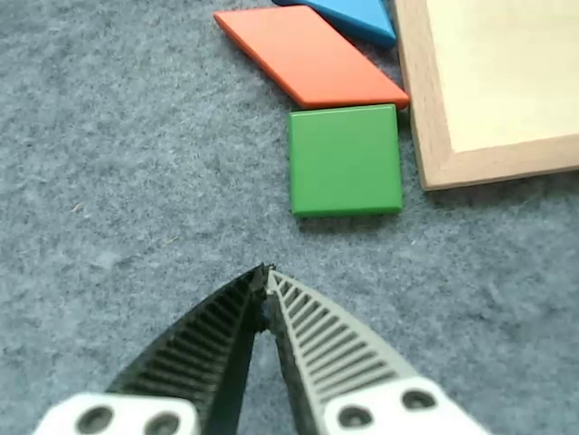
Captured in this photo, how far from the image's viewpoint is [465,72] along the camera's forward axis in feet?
0.42

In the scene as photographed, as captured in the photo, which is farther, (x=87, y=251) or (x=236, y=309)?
(x=87, y=251)

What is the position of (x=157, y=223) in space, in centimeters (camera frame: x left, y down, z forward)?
(4.8, 0.2, 14.8)

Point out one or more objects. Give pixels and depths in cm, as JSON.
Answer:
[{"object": "green square", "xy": [346, 160], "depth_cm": 13.0}, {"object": "orange parallelogram", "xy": [308, 56], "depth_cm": 13.7}, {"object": "light blue triangle", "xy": [353, 14], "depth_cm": 13.6}]

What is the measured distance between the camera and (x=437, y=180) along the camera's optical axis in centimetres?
12.6

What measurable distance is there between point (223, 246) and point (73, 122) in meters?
0.08

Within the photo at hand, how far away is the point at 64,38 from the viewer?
163 mm

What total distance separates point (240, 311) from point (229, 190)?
5.3cm

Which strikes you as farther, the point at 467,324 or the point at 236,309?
the point at 467,324

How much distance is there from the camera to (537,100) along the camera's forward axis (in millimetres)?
127

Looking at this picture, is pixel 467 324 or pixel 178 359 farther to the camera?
pixel 467 324

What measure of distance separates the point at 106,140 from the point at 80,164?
1.3 cm

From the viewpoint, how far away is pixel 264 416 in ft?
0.44

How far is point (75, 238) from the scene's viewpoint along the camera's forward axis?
0.15m

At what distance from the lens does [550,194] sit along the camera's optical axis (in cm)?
12.8

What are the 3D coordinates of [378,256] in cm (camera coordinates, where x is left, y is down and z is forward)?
(-2.9, 1.3, 13.4)

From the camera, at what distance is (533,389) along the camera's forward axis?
4.79 inches

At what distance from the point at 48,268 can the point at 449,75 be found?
0.510 ft
